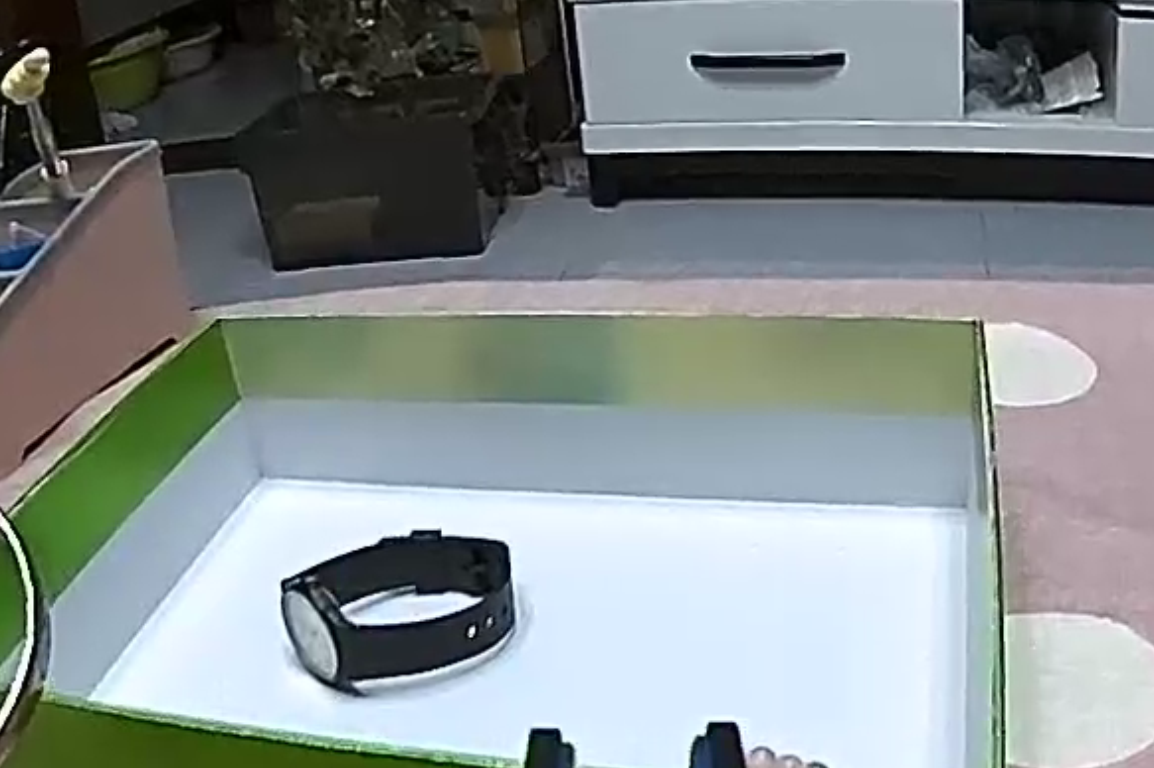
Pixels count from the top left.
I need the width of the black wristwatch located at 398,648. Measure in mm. 73
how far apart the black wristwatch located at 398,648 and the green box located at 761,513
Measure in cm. 13.6
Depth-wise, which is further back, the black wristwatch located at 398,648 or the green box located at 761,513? green box
